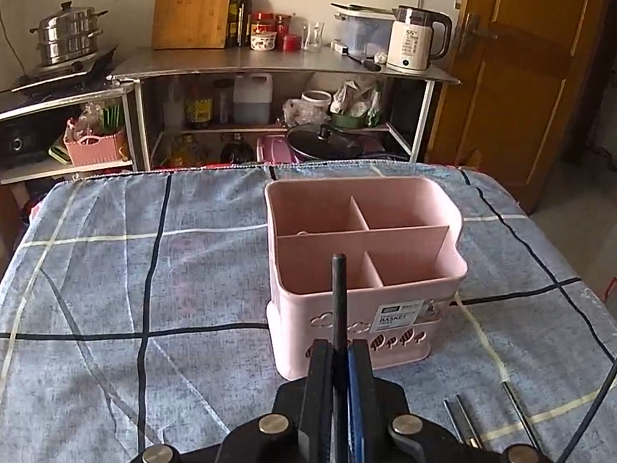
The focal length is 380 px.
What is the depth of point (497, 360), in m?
0.343
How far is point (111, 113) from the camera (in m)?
1.027
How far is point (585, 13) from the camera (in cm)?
118.7
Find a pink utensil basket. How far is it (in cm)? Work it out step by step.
Position in the image: (395, 229)
Endpoints: (363, 178), (368, 342)
Apparent size = sqrt((368 - 363)^2 + (342 - 178)^2) = 164 px
Real size ≈ 13.7 cm
Distance = focal length * real size / apparent size = 380 * 13.7 / 164 = 31.7 cm
